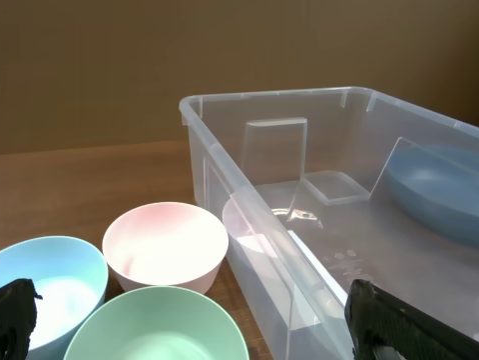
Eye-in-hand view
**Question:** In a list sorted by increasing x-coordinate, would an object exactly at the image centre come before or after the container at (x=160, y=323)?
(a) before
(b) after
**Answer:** b

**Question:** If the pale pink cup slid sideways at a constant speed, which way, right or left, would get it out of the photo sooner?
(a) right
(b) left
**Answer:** b

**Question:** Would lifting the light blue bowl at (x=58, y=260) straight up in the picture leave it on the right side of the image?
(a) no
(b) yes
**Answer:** a

